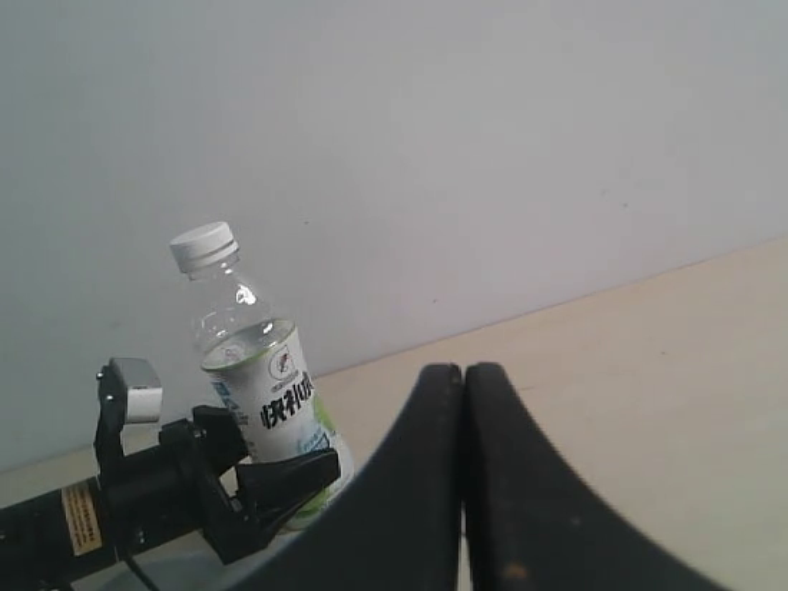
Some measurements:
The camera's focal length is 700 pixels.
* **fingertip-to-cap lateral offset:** Left: 158 mm.
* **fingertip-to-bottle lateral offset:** Left: 120 mm.
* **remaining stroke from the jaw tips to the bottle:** 298 mm.
